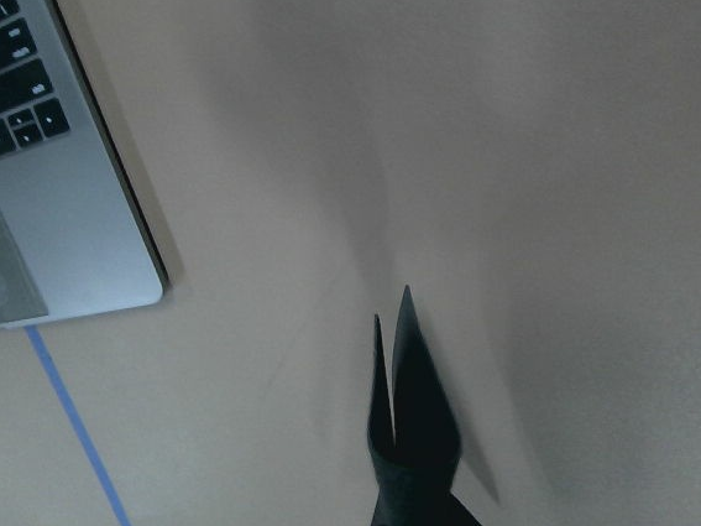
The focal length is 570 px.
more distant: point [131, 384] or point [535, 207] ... Point [131, 384].
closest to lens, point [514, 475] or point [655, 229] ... Point [655, 229].
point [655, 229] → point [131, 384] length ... 28.8 cm.
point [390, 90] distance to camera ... 22.4 cm.
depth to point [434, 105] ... 22.0 cm.
